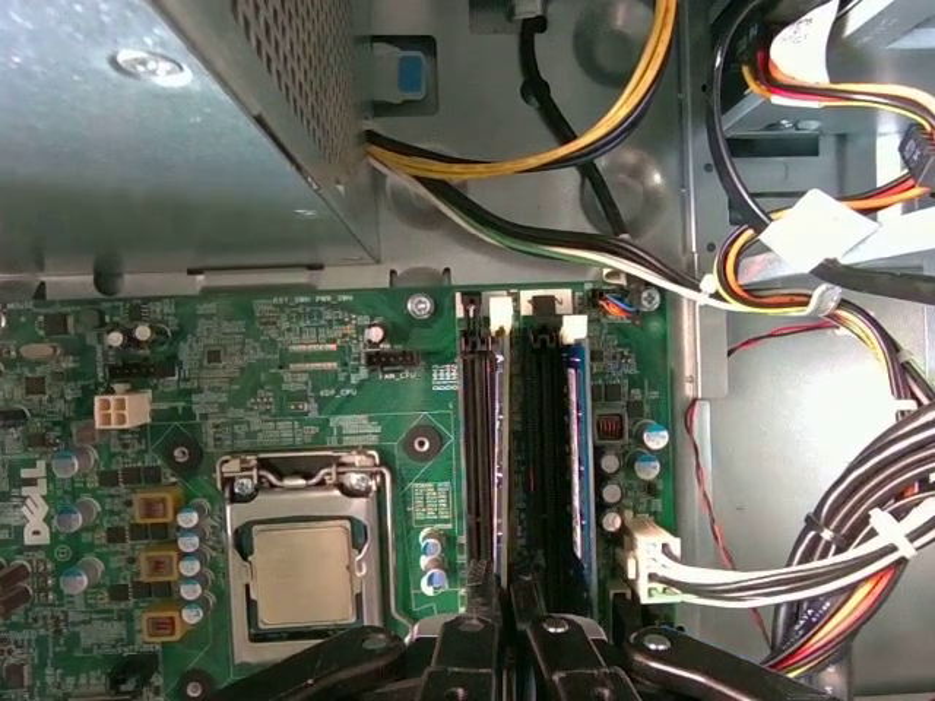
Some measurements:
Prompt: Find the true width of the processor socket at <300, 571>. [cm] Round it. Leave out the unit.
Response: 3

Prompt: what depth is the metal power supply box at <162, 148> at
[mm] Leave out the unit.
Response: 74

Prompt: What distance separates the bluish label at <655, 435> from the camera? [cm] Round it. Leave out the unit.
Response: 18

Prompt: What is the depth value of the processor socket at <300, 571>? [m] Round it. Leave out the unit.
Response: 0.18

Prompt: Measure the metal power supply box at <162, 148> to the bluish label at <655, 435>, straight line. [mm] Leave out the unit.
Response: 152

